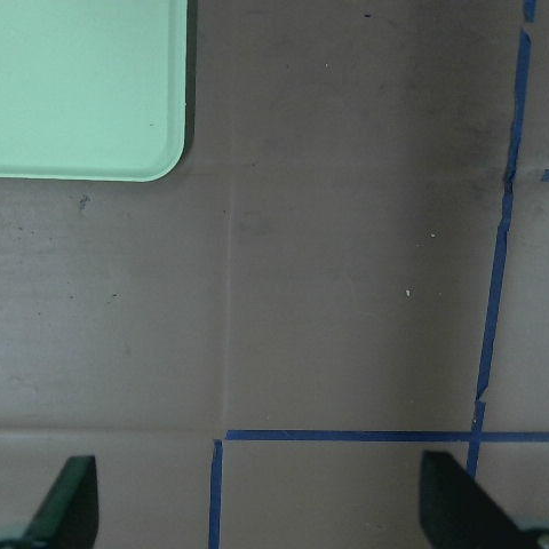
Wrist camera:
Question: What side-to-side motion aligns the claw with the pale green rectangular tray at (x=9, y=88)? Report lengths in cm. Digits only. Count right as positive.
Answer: -17.6

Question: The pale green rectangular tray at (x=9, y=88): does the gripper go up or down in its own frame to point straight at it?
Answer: up

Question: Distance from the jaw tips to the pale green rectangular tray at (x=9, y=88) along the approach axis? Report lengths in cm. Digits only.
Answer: 27.1

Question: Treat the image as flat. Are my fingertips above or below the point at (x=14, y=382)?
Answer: below

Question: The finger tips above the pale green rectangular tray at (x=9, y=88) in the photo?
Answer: no

